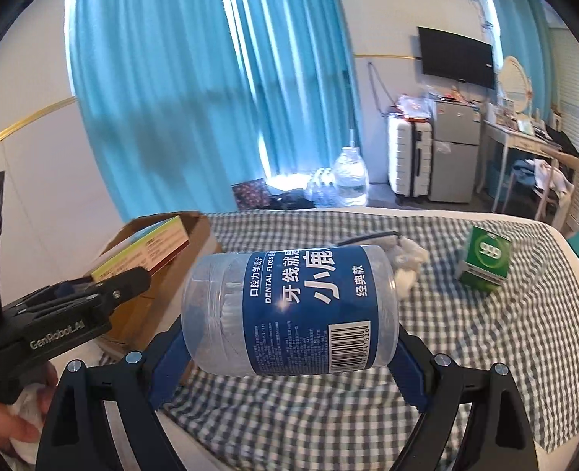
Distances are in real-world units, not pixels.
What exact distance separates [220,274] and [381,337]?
70 mm

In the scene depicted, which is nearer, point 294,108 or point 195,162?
point 195,162

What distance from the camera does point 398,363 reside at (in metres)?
0.084

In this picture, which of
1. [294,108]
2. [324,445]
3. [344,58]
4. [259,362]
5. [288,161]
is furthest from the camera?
[288,161]

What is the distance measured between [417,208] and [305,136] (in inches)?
47.76

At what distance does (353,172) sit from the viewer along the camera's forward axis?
61.06 inches

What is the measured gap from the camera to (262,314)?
8.4 centimetres

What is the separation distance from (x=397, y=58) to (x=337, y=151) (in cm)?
107.4

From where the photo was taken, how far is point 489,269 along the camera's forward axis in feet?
0.917

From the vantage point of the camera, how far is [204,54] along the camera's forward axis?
125.9cm

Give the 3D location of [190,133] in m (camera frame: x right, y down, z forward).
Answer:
(-0.579, -0.603, 1.208)

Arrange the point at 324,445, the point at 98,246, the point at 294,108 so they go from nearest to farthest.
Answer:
the point at 324,445
the point at 98,246
the point at 294,108

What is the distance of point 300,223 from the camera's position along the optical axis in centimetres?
55.5

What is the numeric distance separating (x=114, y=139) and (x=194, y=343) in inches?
42.46

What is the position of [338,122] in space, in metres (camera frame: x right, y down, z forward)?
(0.442, -1.034, 1.946)

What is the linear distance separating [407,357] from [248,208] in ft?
5.772

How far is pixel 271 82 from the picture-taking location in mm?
1868

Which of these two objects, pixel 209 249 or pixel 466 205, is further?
pixel 466 205

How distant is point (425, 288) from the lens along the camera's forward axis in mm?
368

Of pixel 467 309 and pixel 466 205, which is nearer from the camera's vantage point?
pixel 467 309

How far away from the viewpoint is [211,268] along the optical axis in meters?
0.096

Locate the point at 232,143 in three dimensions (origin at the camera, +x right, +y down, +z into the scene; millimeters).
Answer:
(-467, -753, 1792)

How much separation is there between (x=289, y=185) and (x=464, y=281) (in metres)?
1.964
